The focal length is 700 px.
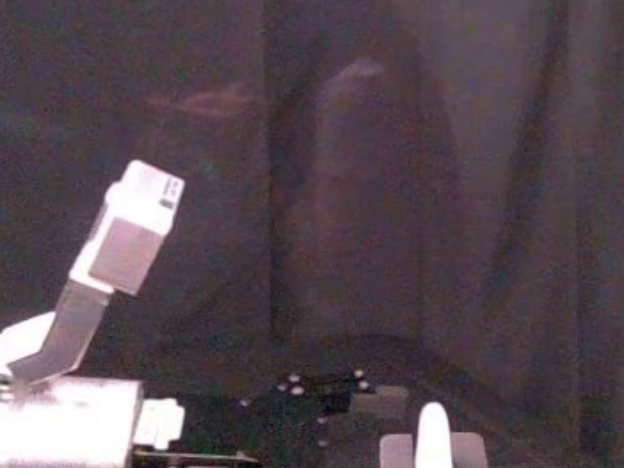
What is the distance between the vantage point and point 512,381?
88.9 centimetres

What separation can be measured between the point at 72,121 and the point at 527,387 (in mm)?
627

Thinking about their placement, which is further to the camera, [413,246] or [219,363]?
[413,246]

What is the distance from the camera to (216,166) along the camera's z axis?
775 millimetres

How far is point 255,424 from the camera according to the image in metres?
0.381

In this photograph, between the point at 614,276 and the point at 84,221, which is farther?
the point at 614,276

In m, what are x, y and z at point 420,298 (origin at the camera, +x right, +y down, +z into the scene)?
(0.135, 0.079, 0.864)

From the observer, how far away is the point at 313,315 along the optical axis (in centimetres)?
85.0

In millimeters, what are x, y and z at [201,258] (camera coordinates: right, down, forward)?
(-120, 27, 797)

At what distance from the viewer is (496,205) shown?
0.832 meters

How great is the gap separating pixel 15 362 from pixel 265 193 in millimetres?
481

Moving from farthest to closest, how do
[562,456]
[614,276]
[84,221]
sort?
[614,276] → [84,221] → [562,456]

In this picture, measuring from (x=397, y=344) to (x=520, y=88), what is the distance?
34.0 cm

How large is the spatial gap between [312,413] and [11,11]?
0.526 meters

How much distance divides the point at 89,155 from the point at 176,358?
24.1 centimetres

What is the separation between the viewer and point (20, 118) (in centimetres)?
72.2

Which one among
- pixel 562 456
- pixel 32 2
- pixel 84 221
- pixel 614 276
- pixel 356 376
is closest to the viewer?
pixel 356 376

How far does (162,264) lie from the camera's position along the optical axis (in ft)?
2.588

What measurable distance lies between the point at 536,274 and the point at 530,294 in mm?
26

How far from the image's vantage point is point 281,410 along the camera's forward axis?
393 mm

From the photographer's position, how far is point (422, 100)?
798 millimetres

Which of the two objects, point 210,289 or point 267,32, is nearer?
point 267,32

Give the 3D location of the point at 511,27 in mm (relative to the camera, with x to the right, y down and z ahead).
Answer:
(231, -239, 780)
